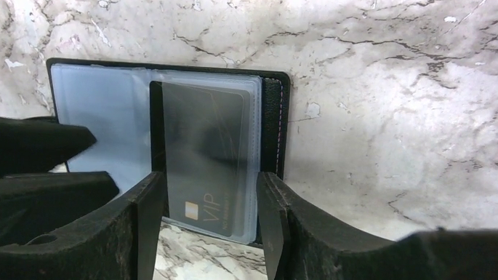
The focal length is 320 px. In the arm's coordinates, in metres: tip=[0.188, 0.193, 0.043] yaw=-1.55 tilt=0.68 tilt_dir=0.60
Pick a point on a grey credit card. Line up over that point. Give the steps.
Grey credit card: pixel (204, 111)
Where the gripper would land: (228, 162)
Gap right in the picture ≈ -0.013 m
Gap up in the picture ≈ 0.026 m
Picture right, in the arm's axes = (cos(yaw), sin(yaw)) = (cos(-1.55), sin(-1.55)) = (0.021, -1.000)
Picture up, in the arm's axes = (-sin(yaw), cos(yaw)) = (1.000, 0.021)
Move = gap right × picture right + gap up × picture up = -0.013 × (0.021, -1.000) + 0.026 × (1.000, 0.021) = (0.026, 0.014) m
Target = tip + move = (0.188, 0.193) + (0.026, 0.014) = (0.214, 0.207) m
Length of the move = √(0.026² + 0.014²) = 0.030 m
Lined up already (within 0.02 m)? 0.030 ≥ 0.02, so no
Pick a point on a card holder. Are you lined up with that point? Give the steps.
Card holder: pixel (275, 79)
Where the gripper would land: (228, 162)
Gap right in the picture ≈ 0.022 m
Gap up in the picture ≈ 0.044 m
Picture right, in the arm's axes = (cos(yaw), sin(yaw)) = (cos(-1.55), sin(-1.55)) = (0.021, -1.000)
Picture up, in the arm's axes = (-sin(yaw), cos(yaw)) = (1.000, 0.021)
Move = gap right × picture right + gap up × picture up = 0.022 × (0.021, -1.000) + 0.044 × (1.000, 0.021) = (0.044, -0.021) m
Target = tip + move = (0.188, 0.193) + (0.044, -0.021) = (0.232, 0.172) m
Length of the move = √(0.044² + (-0.021)²) = 0.049 m
Lined up (within 0.02 m)? 0.049 ≥ 0.02, so no
